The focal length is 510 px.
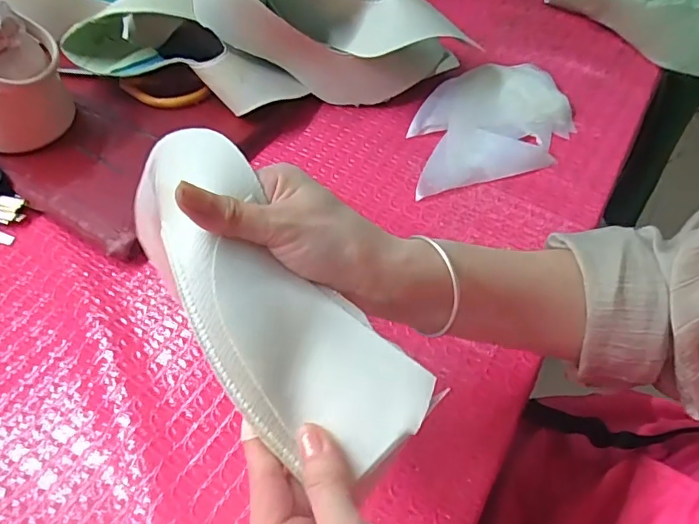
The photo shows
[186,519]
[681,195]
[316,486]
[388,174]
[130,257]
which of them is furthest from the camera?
[681,195]

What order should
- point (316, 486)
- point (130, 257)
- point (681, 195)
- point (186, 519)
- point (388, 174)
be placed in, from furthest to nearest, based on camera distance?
1. point (681, 195)
2. point (388, 174)
3. point (130, 257)
4. point (186, 519)
5. point (316, 486)

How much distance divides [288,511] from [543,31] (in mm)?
637

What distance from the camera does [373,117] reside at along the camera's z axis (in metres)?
0.560

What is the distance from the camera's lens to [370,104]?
1.831ft

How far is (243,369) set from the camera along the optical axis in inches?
8.98

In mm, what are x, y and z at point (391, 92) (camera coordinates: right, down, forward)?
(45, -182, 547)

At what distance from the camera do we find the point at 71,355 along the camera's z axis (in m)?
0.396

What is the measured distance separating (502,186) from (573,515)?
288 mm

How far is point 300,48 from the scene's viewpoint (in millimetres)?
508

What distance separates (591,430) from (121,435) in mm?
390

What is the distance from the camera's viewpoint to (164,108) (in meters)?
0.535

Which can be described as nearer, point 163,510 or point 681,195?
point 163,510

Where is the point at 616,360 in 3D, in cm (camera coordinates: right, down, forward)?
(16.1, 5.9, 30.7)

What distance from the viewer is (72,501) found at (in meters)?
0.334

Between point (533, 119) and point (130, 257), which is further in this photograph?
point (533, 119)

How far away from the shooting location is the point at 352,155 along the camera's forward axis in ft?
1.706

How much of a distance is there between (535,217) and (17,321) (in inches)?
17.67

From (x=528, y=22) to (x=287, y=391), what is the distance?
0.617 metres

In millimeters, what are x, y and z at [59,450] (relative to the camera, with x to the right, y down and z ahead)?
(-202, 131, 355)

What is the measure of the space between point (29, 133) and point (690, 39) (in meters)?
0.672

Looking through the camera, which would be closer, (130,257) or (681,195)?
(130,257)

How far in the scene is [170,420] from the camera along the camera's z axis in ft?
1.185
